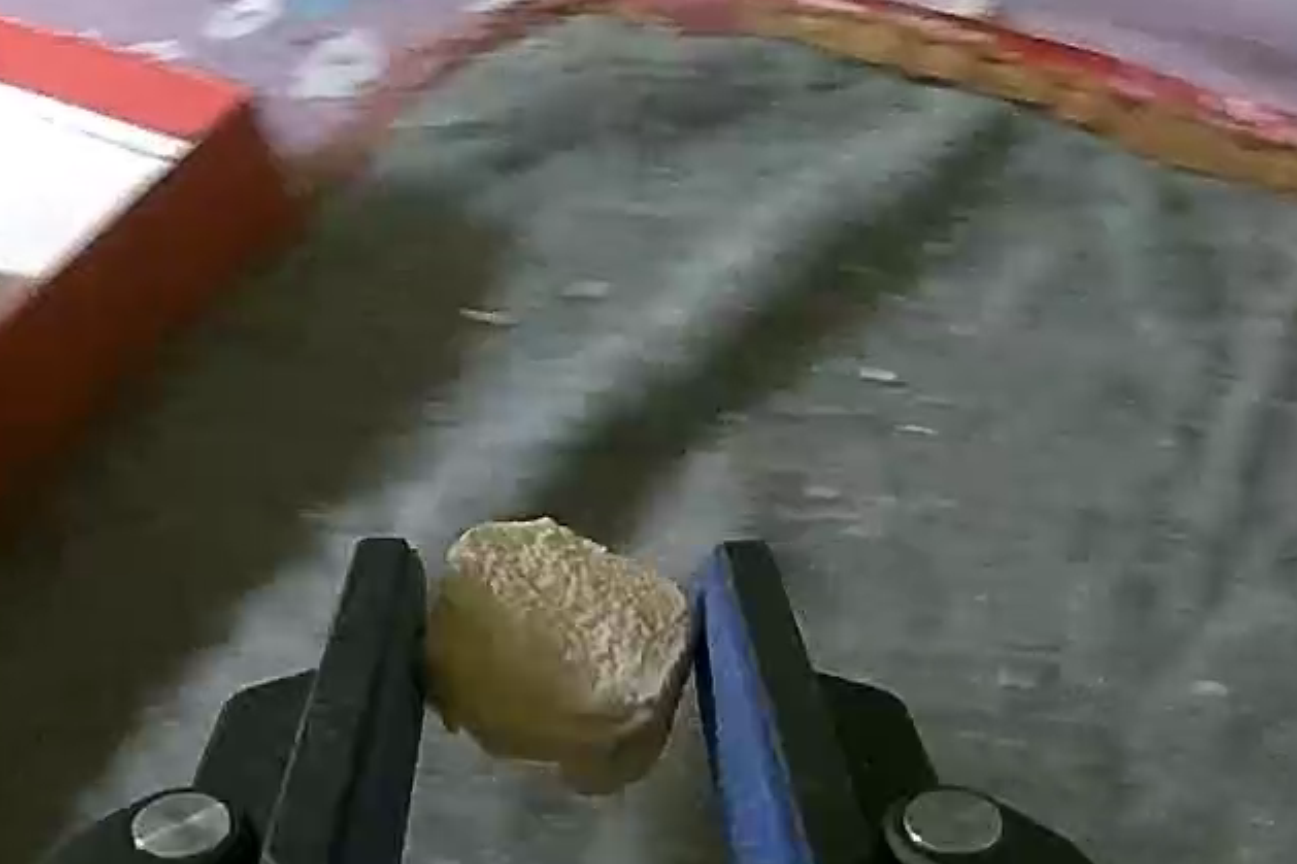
> I'm curious how wide the pale yellow rough chunk at (553, 644) is.
1.0 inches
> Compute the depth of the pale yellow rough chunk at (553, 644) in camera coordinates.
(A) 2.4 inches
(B) 1.3 inches
(C) 4.4 inches
C
